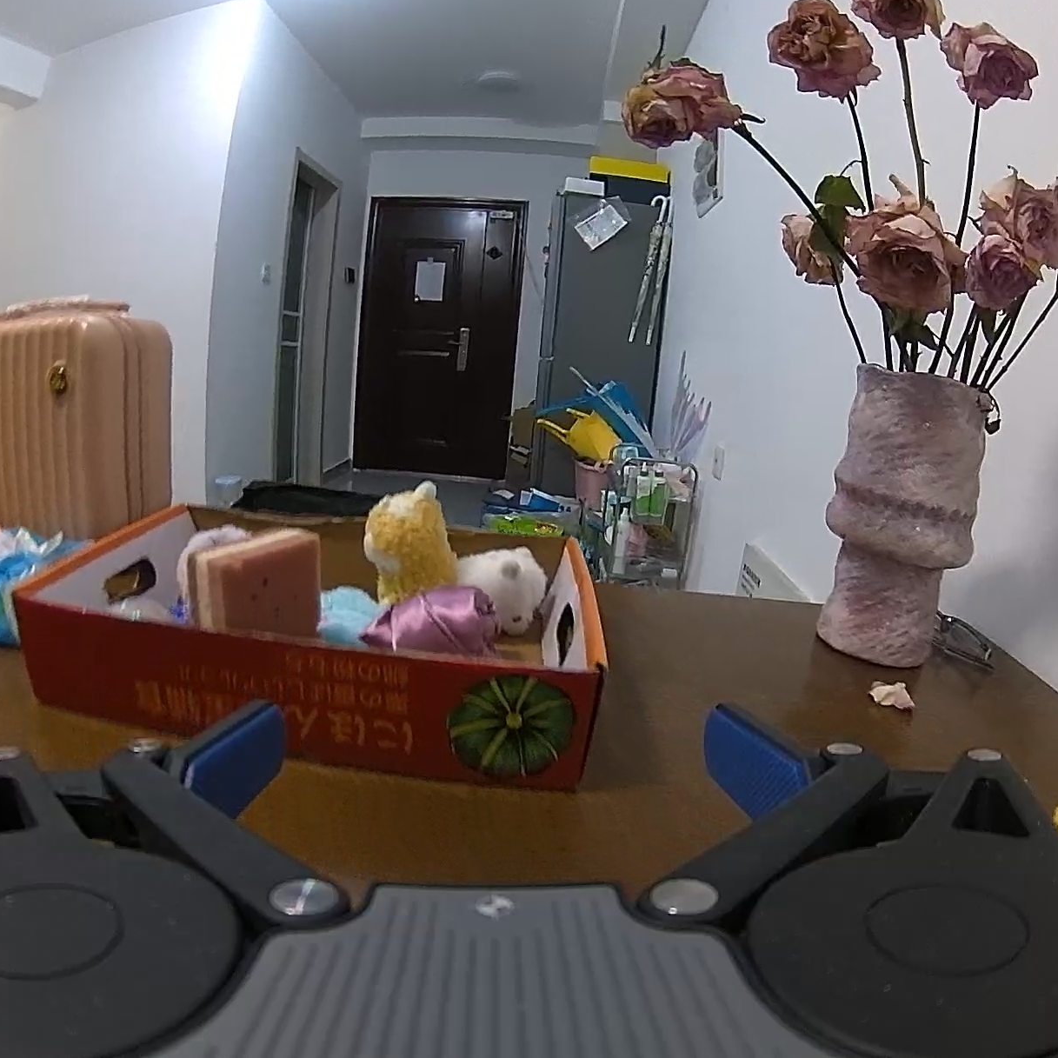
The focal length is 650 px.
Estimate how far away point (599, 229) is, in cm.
269.6
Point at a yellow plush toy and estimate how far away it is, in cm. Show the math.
Pixel: (406, 529)
Edge pixels: (366, 555), (446, 532)
Apparent size = √((446 − 366)² + (555 − 532)²) = 83 px
Actual size ≈ 5.6 cm
Depth = focal length × actual size / apparent size = 650 × 5.6 / 83 = 43.9 cm
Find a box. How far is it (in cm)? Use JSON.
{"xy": [401, 715], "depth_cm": 29.5}
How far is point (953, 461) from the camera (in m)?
0.402
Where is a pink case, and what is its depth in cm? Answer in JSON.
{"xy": [39, 412], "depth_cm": 46.4}
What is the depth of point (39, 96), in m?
2.127
